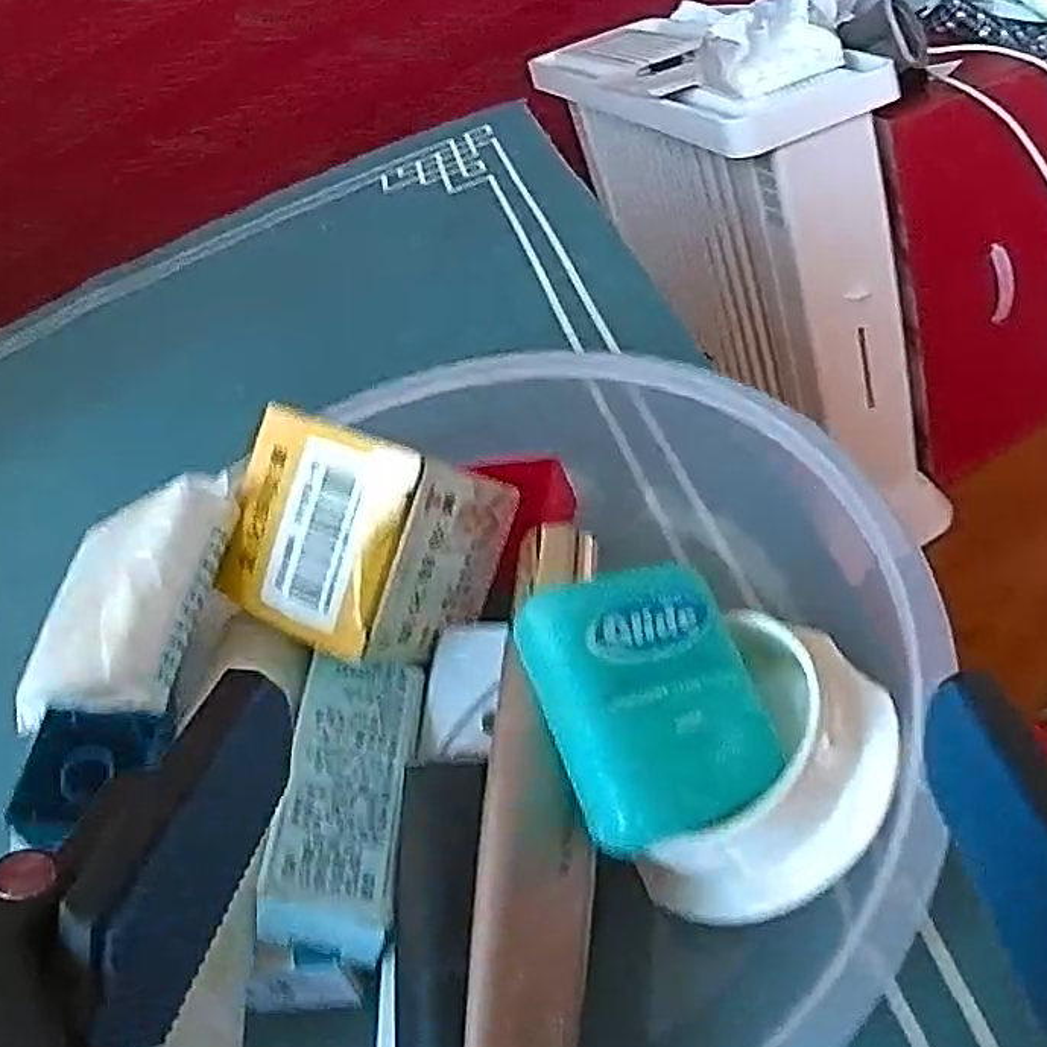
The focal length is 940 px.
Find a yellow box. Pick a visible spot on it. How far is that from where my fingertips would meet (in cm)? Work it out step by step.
Where the fingertips would meet: at (608, 695), depth ≈ 12.9 cm
Yellow box: at (363, 547), depth ≈ 18.2 cm
Ahead = object depth - fingertip depth = 18.2 - 12.9 = 5.3 cm
Right of the fingertips ≈ -4.8 cm
Down from the fingertips ≈ -1.4 cm
Distance = sqrt(ahead^2 + right^2 + down^2) = sqrt(5.3^2 + (-4.8)^2 + (-1.4)^2) = 7.3 cm
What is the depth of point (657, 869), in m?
0.17
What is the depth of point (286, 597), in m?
0.18
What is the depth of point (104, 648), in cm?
16.8
